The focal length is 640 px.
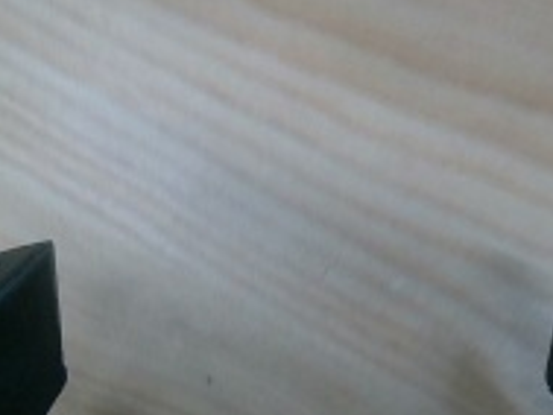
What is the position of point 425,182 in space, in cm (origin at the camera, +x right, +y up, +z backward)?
(3.1, 0.5, -13.4)

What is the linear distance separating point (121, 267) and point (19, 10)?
0.255ft

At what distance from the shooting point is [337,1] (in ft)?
0.524

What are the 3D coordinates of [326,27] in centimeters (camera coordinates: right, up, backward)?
(1.2, 4.3, -15.5)

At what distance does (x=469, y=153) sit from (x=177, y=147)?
0.062 m

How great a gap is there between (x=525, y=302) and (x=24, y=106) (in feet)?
0.374

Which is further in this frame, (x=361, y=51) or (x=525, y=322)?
(x=361, y=51)

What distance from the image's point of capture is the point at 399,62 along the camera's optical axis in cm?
15.0

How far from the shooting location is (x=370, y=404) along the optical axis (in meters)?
0.111

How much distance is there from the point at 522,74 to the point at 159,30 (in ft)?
0.278

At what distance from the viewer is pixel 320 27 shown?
6.12 inches

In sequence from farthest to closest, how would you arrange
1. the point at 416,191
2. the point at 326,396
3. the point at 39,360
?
the point at 416,191
the point at 326,396
the point at 39,360

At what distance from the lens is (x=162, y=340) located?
0.117 meters

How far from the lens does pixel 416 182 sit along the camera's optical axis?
13.4 centimetres

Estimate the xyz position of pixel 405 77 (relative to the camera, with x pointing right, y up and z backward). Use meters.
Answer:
(0.029, 0.029, -0.148)

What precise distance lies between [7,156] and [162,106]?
0.036 meters

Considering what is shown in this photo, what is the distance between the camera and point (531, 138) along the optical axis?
140 millimetres

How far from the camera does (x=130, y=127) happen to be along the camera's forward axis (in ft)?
0.462

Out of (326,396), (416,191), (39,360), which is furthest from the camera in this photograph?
(416,191)

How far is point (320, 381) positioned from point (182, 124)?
0.209 feet

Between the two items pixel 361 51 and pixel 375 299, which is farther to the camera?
pixel 361 51

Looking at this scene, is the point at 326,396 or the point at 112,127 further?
the point at 112,127

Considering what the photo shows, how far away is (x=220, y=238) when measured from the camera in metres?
0.127
